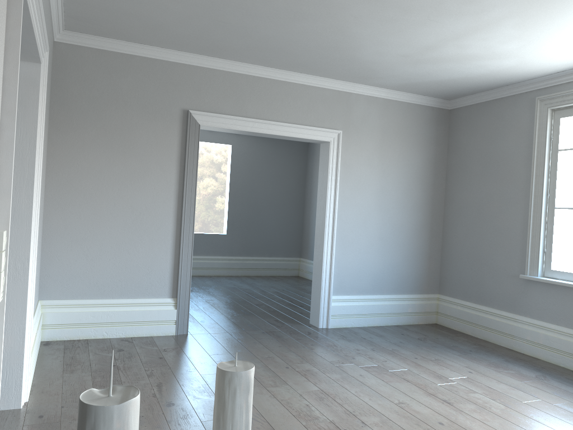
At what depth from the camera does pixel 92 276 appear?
15.0 feet

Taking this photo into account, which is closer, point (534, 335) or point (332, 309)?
point (534, 335)

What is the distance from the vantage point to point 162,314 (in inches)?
188

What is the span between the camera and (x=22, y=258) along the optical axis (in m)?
2.96

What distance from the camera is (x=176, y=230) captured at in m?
4.86

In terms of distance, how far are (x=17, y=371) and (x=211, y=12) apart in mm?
2780

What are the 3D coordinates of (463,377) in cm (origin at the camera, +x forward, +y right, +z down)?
(408, 146, 136)

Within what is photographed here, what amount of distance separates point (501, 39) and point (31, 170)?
11.7 feet

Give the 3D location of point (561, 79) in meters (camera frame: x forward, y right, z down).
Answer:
(4.73, 2.62, -1.26)

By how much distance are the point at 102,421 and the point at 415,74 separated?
5.23 m

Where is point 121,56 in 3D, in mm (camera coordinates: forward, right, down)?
(4612, -1537, -1439)

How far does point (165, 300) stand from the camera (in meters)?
4.82

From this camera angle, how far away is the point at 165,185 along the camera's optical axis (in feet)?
15.8

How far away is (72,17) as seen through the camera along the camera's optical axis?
4.03m

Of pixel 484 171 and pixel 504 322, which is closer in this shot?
pixel 504 322

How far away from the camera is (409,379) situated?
12.9 feet

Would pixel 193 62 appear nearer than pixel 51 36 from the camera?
No

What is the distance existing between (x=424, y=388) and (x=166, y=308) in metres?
2.48

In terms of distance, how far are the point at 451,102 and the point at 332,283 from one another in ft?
8.74

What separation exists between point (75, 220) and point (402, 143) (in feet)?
12.1

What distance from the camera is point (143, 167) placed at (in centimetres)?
472

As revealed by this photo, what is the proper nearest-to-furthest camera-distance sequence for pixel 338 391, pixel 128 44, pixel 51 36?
pixel 338 391 < pixel 51 36 < pixel 128 44

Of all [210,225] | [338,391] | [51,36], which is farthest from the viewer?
[210,225]
